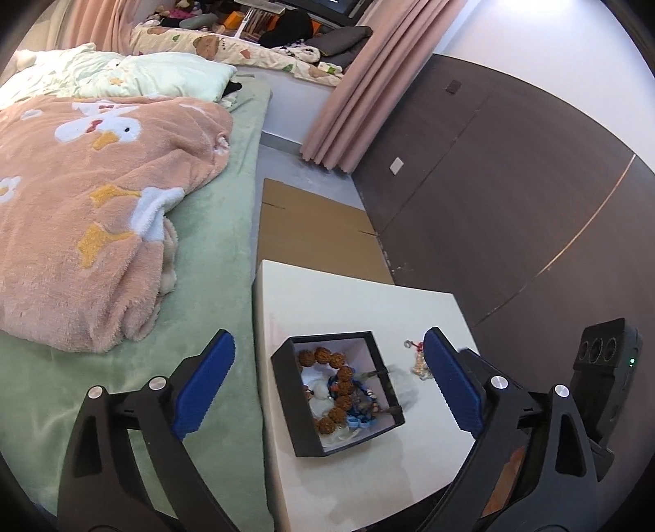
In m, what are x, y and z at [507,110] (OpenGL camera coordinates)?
(0.785, 0.665, -0.739)

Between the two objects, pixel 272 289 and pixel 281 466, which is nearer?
pixel 281 466

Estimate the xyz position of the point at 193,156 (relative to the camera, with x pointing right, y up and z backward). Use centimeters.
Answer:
(-24.4, 19.4, -38.3)

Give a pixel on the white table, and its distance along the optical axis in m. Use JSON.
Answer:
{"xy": [360, 303], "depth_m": 0.388}

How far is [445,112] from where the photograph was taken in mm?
1078

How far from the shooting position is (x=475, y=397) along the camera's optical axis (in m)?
0.064

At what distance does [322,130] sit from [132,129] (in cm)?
136.9

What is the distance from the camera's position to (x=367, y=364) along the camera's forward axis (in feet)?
0.882

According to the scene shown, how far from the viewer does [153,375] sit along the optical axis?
7.15 inches

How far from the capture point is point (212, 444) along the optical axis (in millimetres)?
171

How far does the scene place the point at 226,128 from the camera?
473 millimetres

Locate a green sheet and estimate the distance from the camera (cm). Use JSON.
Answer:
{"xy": [213, 254], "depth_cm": 31.6}

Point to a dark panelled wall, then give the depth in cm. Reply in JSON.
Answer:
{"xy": [511, 184], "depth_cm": 73.8}

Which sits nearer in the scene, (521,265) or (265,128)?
(521,265)

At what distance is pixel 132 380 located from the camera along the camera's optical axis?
0.165 metres

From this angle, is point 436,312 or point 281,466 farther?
point 436,312

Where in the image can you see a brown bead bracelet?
(334,358)

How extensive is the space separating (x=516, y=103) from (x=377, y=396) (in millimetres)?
1217

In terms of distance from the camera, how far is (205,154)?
0.408m

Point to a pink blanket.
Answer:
[94, 213]

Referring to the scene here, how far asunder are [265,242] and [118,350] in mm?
860

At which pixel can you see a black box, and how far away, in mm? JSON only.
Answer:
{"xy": [301, 413], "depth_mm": 195}

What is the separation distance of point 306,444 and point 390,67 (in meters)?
1.699
